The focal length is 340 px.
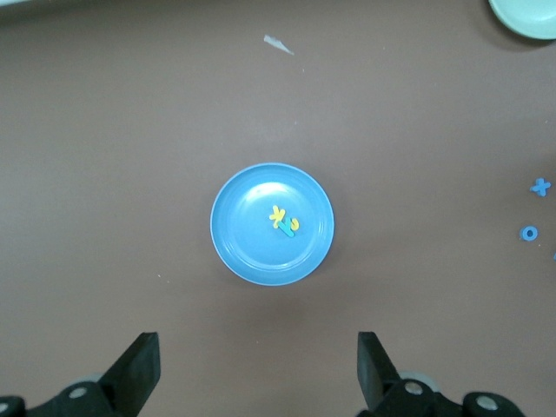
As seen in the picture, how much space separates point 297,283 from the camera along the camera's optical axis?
57.0 centimetres

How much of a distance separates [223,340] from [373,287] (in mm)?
272

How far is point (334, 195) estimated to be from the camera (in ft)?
1.835

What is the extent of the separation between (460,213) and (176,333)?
52.2cm

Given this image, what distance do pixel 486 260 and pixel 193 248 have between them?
497 mm

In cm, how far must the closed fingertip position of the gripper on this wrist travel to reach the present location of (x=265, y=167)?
39.6

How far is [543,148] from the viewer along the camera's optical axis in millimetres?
553

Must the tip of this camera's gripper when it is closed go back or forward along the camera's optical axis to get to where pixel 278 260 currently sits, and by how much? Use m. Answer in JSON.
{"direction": "forward", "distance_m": 0.395}

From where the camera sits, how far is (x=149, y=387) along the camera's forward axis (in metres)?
0.137

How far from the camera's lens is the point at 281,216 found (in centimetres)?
55.4

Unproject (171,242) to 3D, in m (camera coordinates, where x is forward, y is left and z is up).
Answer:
(0.565, 0.183, -0.051)

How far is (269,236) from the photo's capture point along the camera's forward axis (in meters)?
0.558

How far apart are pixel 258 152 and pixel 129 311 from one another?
349 millimetres

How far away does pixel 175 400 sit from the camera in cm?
58.5

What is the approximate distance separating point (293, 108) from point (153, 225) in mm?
303

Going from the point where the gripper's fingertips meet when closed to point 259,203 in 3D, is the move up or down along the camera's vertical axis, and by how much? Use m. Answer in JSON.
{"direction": "up", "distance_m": 0.076}

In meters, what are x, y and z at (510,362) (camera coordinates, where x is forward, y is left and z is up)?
(0.578, -0.398, -0.261)

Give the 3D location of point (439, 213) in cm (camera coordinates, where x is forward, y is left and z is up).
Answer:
(56.1, -26.5, -0.2)

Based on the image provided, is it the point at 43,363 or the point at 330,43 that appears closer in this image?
the point at 330,43

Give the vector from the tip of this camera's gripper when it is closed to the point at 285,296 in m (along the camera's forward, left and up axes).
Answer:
(0.407, -0.018, -0.081)

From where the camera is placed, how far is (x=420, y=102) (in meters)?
0.548

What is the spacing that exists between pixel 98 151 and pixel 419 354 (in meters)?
0.642

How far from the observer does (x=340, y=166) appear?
1.824ft
